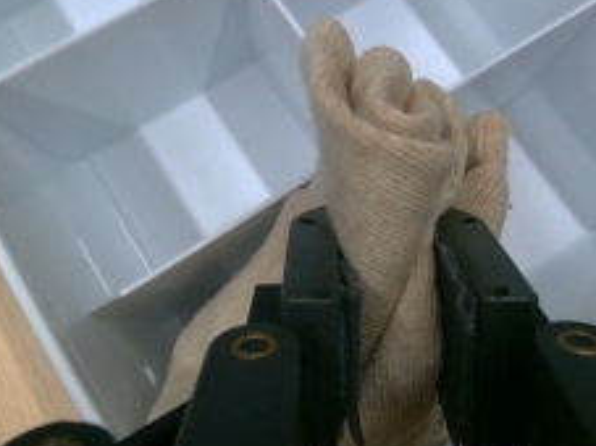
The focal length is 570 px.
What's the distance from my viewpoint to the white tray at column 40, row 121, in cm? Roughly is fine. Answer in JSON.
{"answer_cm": 16}
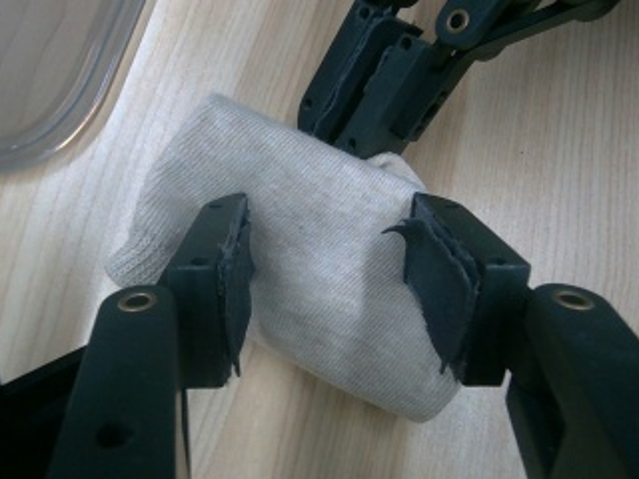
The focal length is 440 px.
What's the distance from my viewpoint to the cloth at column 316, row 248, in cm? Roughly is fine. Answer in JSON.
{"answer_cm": 11}
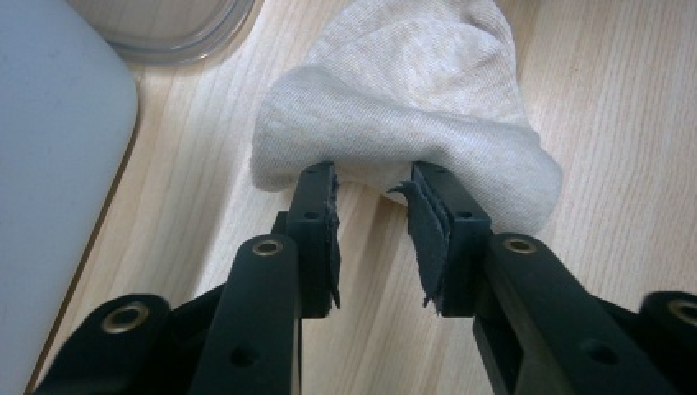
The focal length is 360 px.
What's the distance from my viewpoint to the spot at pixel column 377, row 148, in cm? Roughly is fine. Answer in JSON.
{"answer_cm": 10}
